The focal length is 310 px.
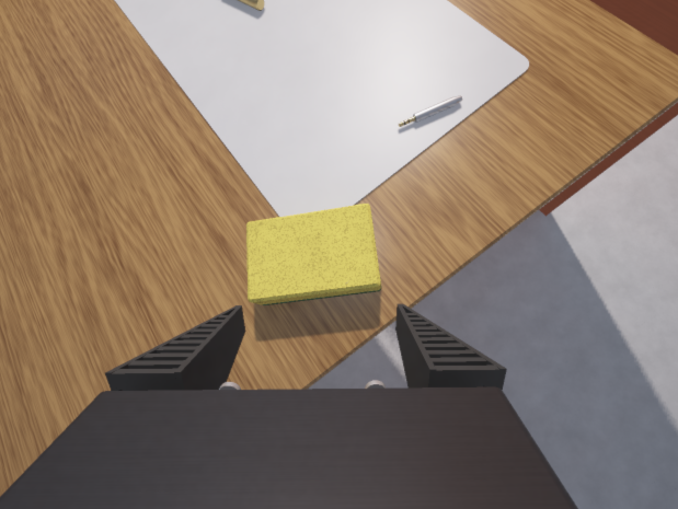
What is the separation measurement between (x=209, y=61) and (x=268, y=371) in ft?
0.96

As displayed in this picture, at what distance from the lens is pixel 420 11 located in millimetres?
276

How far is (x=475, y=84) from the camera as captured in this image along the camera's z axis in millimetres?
248

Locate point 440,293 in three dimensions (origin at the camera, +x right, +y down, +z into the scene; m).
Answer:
(0.302, 0.118, 0.909)

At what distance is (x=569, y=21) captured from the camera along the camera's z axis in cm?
25.1

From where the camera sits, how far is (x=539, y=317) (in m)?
0.85

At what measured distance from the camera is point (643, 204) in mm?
883

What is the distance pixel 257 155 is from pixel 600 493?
1072mm

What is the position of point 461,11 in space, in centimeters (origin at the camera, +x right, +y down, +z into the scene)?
(10.7, -21.2, 26.9)

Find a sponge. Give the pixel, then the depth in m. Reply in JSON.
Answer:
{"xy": [312, 256], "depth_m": 0.207}

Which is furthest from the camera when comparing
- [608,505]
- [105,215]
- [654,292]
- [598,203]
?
[598,203]

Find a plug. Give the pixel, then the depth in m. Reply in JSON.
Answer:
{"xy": [433, 110], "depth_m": 0.241}

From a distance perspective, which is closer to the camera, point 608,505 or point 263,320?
point 263,320

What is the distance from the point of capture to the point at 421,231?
0.23 meters

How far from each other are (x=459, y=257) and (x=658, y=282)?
3.261 feet

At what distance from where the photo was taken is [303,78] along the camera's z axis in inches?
10.93

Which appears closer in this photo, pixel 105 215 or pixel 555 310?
pixel 105 215

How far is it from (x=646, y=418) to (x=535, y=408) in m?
0.26

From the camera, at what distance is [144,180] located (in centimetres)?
27.9
